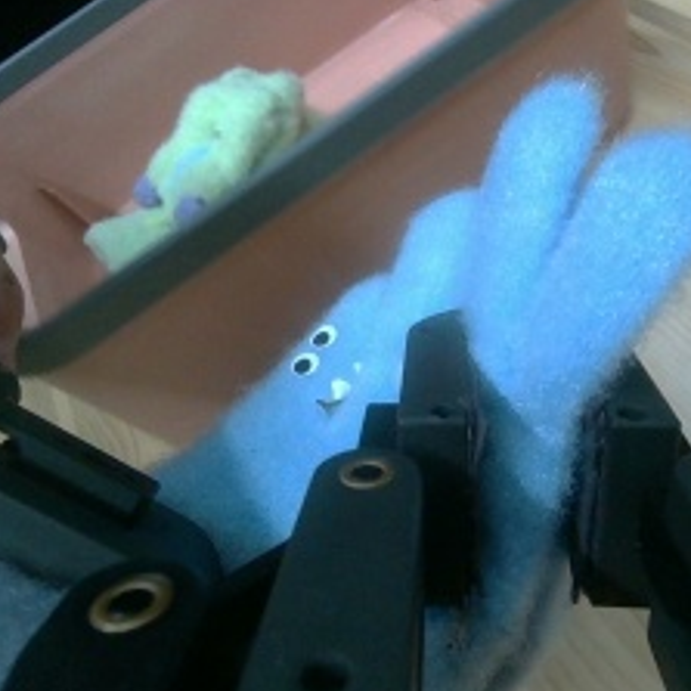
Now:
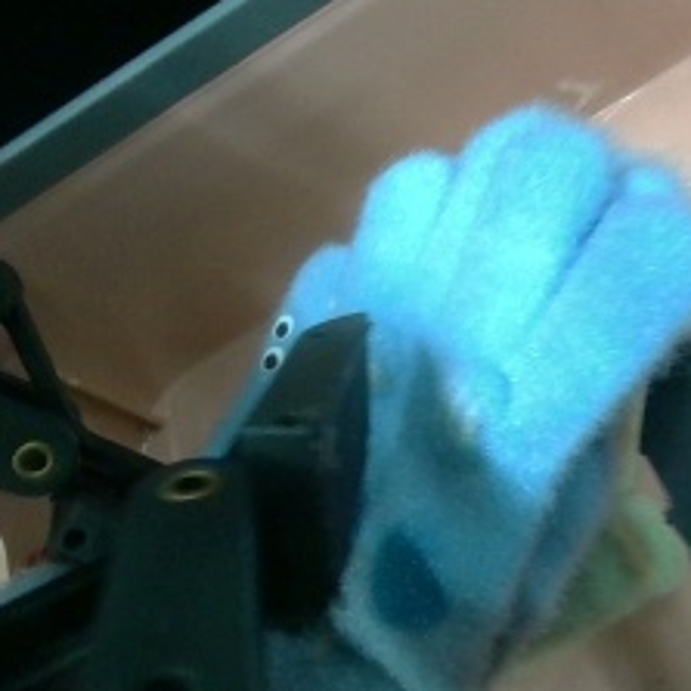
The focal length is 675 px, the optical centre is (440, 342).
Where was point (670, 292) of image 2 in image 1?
moved
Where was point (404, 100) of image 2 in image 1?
[216, 40]
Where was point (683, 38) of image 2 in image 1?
[374, 9]
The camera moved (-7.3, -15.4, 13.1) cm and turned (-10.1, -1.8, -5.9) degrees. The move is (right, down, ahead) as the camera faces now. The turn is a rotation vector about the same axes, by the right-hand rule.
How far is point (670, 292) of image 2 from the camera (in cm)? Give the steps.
In image 1: it moved, so can't triangulate
Estimated depth ≈ 8.0 cm
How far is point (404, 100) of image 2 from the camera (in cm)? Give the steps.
In image 1: (216, 40)
Lens distortion: small
Corrected for the turn = (216, 40) rotated by (10.1, 1.8, 5.9) degrees = (259, -136)
Disparity in y = -136 - 100 = -236 px
Pixels from centre = -136 - 342 = -478 px
Depth = (focal length * move down - pixels from centre * move ahead) / disparity = (675 * (-15.4) - (-478) * 13.1) / (-236) = (-10395 - (-6261.8)) / (-236) = -4133.2 / (-236) = 17.5 cm
